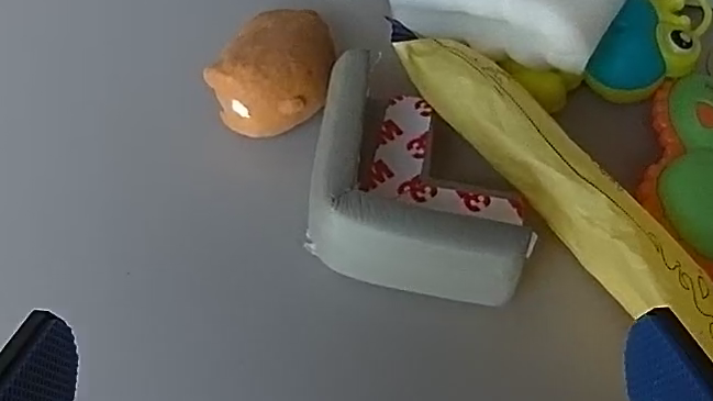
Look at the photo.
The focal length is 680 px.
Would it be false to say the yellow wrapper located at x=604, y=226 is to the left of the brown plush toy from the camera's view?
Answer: yes
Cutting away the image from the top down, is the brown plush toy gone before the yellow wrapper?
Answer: yes
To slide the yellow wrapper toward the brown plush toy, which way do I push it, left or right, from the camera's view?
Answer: left
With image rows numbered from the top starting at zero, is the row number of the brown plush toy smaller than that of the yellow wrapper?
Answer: yes
